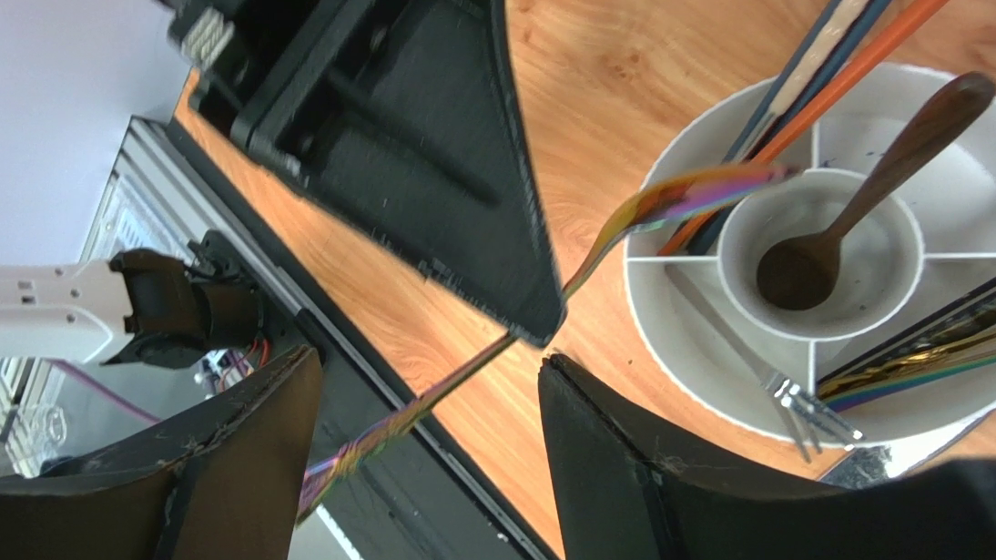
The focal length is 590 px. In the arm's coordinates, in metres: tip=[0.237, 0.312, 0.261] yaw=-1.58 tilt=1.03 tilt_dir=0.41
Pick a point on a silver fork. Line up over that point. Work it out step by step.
Silver fork: at (757, 369)
Going straight down, the gripper lands at: (661, 325)
Gap right in the image ≈ 0.058 m
Gap up in the image ≈ -0.015 m
Image right, in the arm's axes = (cos(yaw), sin(yaw)) = (cos(-1.58), sin(-1.58)) = (-0.009, -1.000)
Image up, in the arm's axes = (-sin(yaw), cos(yaw)) = (1.000, -0.009)
Move = gap right × image right + gap up × image up = 0.058 × (-0.009, -1.000) + (-0.015) × (1.000, -0.009) = (-0.016, -0.058) m
New position = tip + move = (0.237, 0.312) + (-0.016, -0.058) = (0.221, 0.254) m
Distance to move = √((-0.016)² + (-0.058)²) = 0.060 m
Lined up before moving (within 0.02 m)? 0.060 ≥ 0.02, so no
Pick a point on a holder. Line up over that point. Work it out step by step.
Holder: at (662, 323)
Going straight down, the gripper lands at: (661, 325)
Gap right in the image ≈ 0.019 m
Gap up in the image ≈ 0.004 m
Image right, in the arm's axes = (cos(yaw), sin(yaw)) = (cos(-1.58), sin(-1.58)) = (-0.009, -1.000)
Image up, in the arm's axes = (-sin(yaw), cos(yaw)) = (1.000, -0.009)
Move = gap right × image right + gap up × image up = 0.019 × (-0.009, -1.000) + 0.004 × (1.000, -0.009) = (0.004, -0.019) m
New position = tip + move = (0.237, 0.312) + (0.004, -0.019) = (0.241, 0.293) m
Distance to move = √(0.004² + (-0.019)²) = 0.019 m
Lined up before moving (within 0.02 m)? 0.019 < 0.02, so yes
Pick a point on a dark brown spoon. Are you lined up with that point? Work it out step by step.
Dark brown spoon: at (880, 174)
Going straight down, the gripper lands at: (661, 325)
Gap right in the image ≈ 0.100 m
Gap up in the image ≈ 0.054 m
Image right, in the arm's axes = (cos(yaw), sin(yaw)) = (cos(-1.58), sin(-1.58)) = (-0.009, -1.000)
Image up, in the arm's axes = (-sin(yaw), cos(yaw)) = (1.000, -0.009)
Move = gap right × image right + gap up × image up = 0.100 × (-0.009, -1.000) + 0.054 × (1.000, -0.009) = (0.053, -0.100) m
New position = tip + move = (0.237, 0.312) + (0.053, -0.100) = (0.290, 0.212) m
Distance to move = √(0.053² + (-0.100)²) = 0.113 m
Lined up (within 0.02 m)? 0.113 ≥ 0.02, so no
